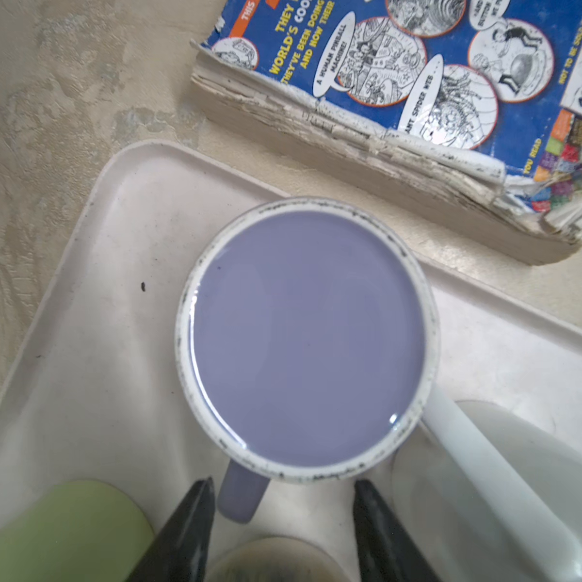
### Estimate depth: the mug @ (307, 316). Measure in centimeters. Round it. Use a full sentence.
Along the camera's viewing axis, the mug @ (307, 316) is 9 centimetres out.

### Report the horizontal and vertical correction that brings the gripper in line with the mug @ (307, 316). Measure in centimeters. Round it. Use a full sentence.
To center the mug @ (307, 316) on the tool axis, the gripper moves 1 centimetre to the right and 4 centimetres up.

